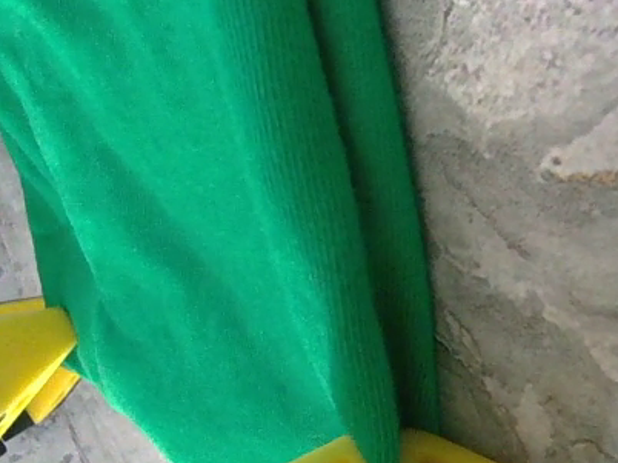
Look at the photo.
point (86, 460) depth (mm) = 673
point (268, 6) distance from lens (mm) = 70
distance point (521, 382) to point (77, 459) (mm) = 765
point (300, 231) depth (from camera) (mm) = 73
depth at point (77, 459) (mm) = 731
